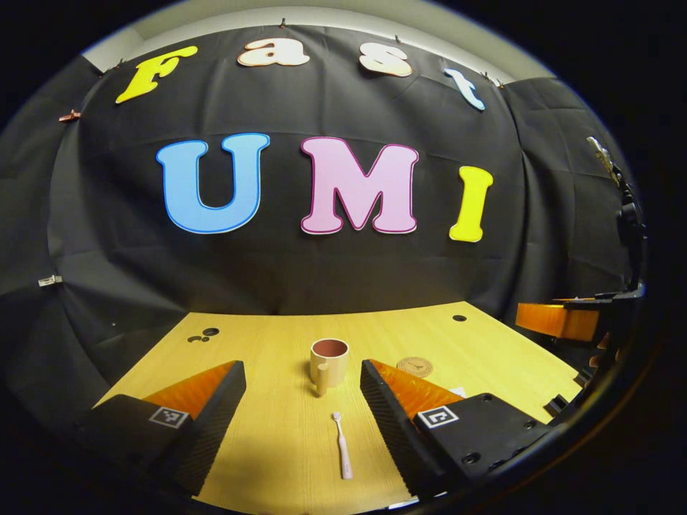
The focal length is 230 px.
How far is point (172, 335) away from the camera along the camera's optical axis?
50.3 cm

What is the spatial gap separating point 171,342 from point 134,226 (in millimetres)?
412

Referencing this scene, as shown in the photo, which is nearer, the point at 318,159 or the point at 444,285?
the point at 318,159

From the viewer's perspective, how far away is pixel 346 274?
2.334ft

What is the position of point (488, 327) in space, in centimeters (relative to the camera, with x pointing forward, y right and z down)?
(65.6, 52.4, 26.8)

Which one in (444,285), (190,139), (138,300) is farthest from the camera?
(444,285)

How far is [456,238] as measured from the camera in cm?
74.5

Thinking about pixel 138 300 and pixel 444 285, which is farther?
pixel 444 285

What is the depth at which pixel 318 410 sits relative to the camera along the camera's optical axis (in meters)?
0.339

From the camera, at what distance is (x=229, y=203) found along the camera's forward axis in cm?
53.1

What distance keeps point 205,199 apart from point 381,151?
50.7 cm

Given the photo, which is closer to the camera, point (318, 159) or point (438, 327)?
point (318, 159)

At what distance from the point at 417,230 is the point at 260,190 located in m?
0.489

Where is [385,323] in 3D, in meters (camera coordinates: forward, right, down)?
(0.719, 0.144, 0.244)

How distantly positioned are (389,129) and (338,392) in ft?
2.503

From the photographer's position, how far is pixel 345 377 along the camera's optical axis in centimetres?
45.0

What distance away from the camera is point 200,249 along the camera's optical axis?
56.4 cm

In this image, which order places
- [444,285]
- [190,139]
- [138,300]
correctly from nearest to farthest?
[190,139]
[138,300]
[444,285]

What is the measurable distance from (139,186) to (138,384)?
0.602 metres

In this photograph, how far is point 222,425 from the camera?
7.4cm

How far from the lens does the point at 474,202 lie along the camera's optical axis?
70.6cm

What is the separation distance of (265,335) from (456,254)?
0.721 meters

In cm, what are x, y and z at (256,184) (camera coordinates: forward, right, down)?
(53.5, -21.8, -21.9)
